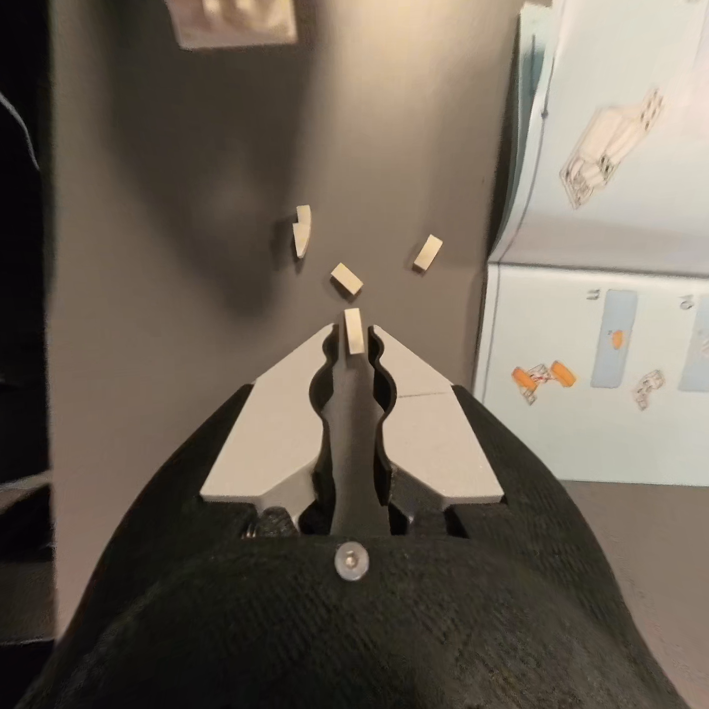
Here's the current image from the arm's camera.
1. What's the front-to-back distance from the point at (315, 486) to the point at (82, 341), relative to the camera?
roughly 0.093 m
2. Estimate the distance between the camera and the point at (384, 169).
roughly 0.156 m
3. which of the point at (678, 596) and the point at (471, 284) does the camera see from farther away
the point at (678, 596)
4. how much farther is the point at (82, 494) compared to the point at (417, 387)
roughly 0.085 m
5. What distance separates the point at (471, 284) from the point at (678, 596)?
roughly 0.251 m
